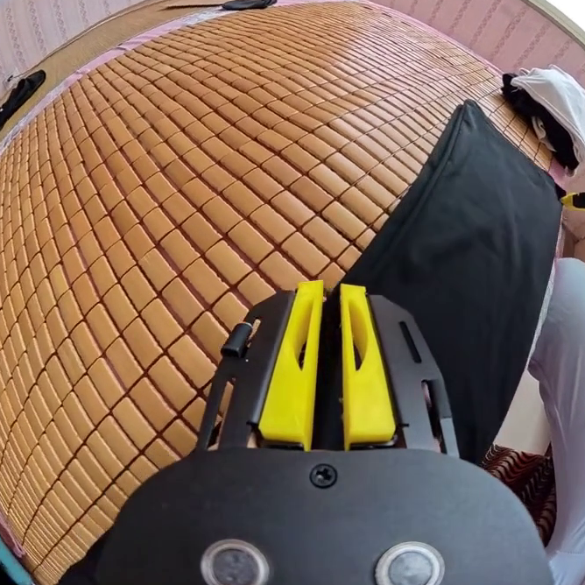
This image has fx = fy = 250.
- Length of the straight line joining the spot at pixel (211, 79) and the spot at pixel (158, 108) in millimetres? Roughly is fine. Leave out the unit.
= 86
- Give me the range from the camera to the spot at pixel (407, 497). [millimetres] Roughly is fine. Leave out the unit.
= 39
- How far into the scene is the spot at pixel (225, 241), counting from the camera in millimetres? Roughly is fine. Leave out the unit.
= 196
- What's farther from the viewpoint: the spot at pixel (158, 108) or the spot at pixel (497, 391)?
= spot at pixel (158, 108)
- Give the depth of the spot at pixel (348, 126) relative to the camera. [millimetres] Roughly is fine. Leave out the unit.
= 234
